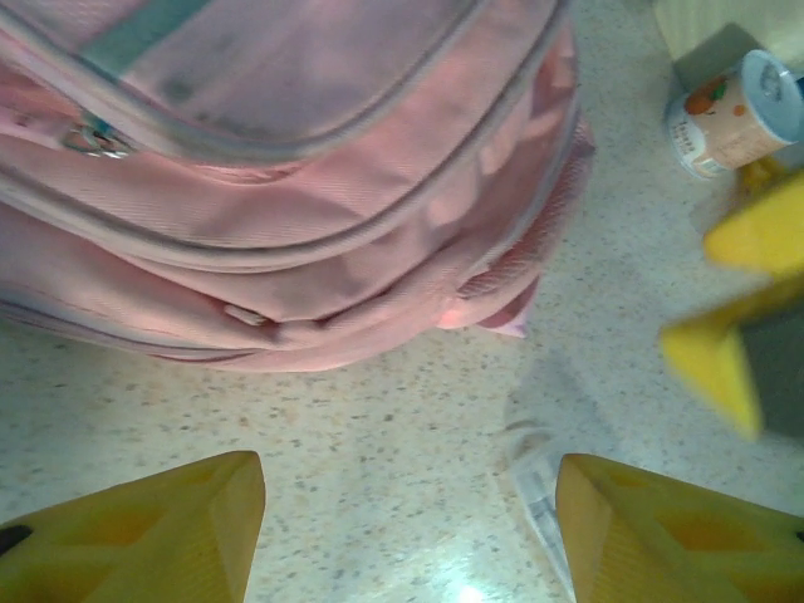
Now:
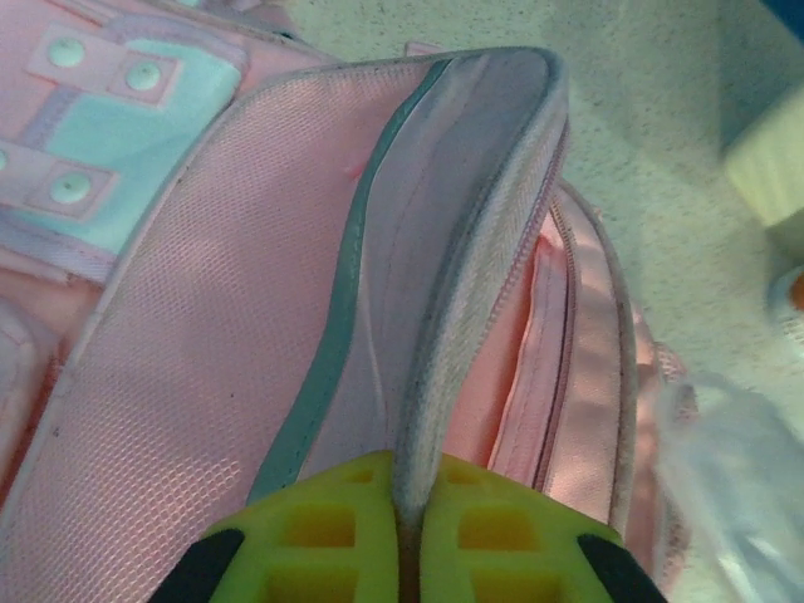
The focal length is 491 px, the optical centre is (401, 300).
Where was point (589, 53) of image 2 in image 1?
out of view
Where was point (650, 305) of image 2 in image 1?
[581, 84]
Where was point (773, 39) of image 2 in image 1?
out of view
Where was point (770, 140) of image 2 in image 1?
out of view
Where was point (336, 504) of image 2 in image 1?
on the gripper
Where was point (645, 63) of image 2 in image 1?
out of view
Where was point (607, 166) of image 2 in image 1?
out of view
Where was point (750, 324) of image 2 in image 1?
[651, 126]
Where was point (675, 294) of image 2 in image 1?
[601, 83]
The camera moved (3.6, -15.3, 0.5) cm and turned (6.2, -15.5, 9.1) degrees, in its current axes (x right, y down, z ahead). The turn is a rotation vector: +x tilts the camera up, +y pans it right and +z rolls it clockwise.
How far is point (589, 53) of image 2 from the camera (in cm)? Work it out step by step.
Match in image 1: out of view, so can't triangulate
Estimated depth ≈ 41.1 cm
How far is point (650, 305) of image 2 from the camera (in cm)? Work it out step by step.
Match in image 1: (581, 84)
Lens distortion: small
With the camera's turn undone = (581, 84) rotated by (-6.2, 15.5, -9.1) degrees = (700, 81)
Shift in y = 81 - 305 = -224 px
Pixels from centre = 81 - 300 = -219 px
Depth = (focal length × move down - pixels from centre × move ahead) / shift = (491 × (-15.3) - (-219) × 0.5) / (-224) = (-7512.3 - (-109.5)) / (-224) = -7402.8 / (-224) = 33.0 cm
